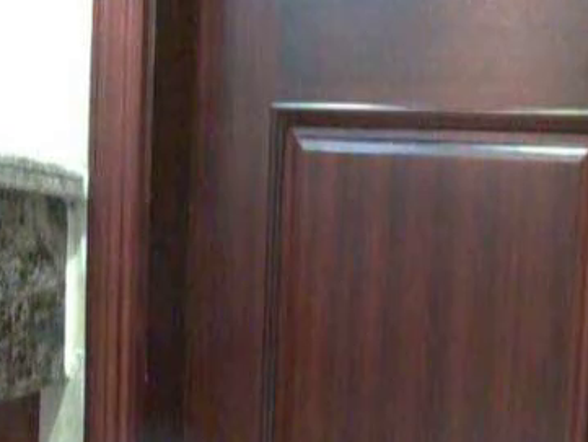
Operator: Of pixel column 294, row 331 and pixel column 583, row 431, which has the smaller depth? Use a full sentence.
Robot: When pixel column 294, row 331 and pixel column 583, row 431 are compared by distance to the camera, the closer is pixel column 583, row 431.
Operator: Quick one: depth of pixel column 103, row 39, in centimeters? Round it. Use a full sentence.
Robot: In camera coordinates, pixel column 103, row 39 has a depth of 68 cm.
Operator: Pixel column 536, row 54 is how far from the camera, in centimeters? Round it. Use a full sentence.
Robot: Looking through the camera, pixel column 536, row 54 is about 63 cm away.
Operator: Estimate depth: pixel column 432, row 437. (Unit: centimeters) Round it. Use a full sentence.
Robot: Seen from the camera, pixel column 432, row 437 lies at a depth of 64 cm.
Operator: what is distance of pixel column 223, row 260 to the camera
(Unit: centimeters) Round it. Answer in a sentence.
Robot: The camera's distance to pixel column 223, row 260 comes out to 74 cm.
